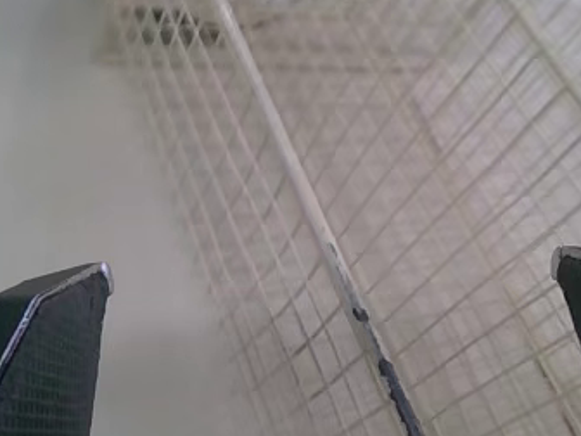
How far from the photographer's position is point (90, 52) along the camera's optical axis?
0.309 meters

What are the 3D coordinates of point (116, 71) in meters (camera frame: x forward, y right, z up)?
(0.308, -0.079, 0.066)

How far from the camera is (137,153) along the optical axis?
289mm

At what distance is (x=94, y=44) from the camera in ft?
1.012

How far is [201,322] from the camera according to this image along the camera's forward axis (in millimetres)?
256

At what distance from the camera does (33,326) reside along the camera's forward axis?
0.074m

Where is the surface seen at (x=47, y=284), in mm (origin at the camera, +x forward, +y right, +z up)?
(85, -31, -8)

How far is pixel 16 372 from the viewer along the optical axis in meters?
0.068

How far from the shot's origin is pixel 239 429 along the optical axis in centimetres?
23.6

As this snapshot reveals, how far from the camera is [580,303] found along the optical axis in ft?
0.315

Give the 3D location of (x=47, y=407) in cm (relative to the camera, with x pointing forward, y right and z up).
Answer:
(7.5, -2.8, -2.2)

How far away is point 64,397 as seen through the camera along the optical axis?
81 millimetres
